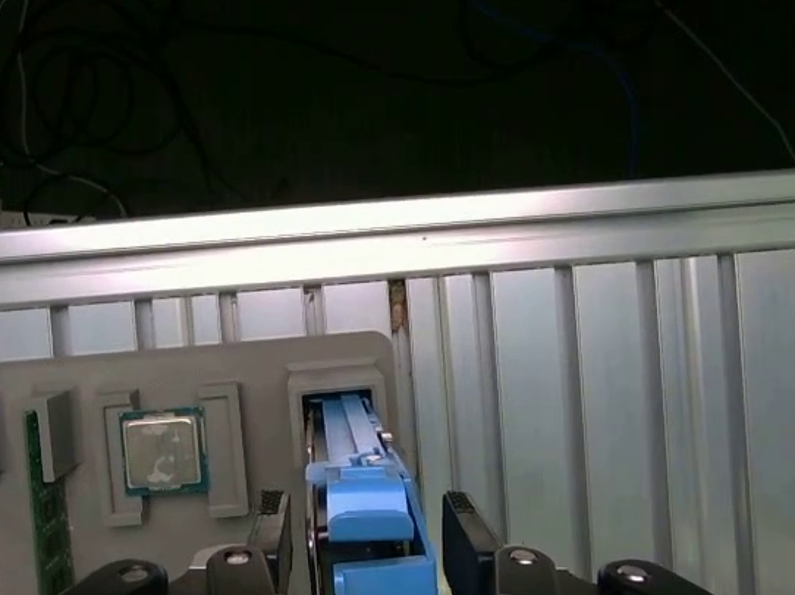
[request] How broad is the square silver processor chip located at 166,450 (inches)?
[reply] Around 1.4 inches.
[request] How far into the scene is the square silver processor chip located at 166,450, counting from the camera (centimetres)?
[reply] Around 25.1 centimetres.
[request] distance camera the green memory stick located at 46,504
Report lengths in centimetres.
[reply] Around 24.5 centimetres.
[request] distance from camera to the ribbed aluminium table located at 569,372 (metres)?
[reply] Around 0.276 metres.
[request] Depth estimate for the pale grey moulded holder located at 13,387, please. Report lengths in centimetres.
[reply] Around 26.0 centimetres.
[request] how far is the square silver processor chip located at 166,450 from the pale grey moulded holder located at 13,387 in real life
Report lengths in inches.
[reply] Around 3.0 inches.
